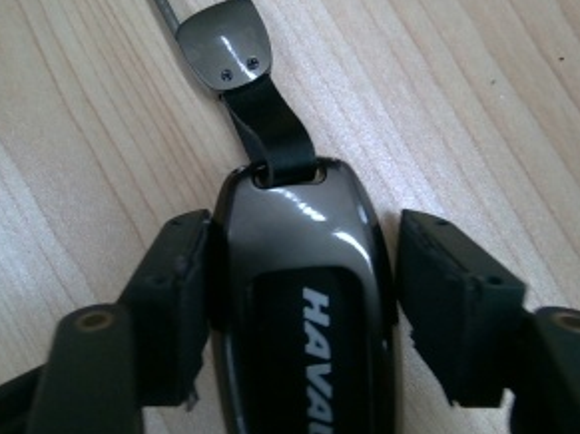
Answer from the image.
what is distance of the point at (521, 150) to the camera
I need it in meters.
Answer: ~0.113 meters
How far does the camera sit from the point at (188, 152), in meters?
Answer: ~0.109 meters
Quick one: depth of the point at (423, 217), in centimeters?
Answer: ~9.0 centimeters
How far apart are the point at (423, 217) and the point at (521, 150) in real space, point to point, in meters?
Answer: ~0.043 meters
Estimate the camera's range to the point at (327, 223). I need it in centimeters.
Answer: ~8.1 centimeters
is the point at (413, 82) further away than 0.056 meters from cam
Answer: Yep
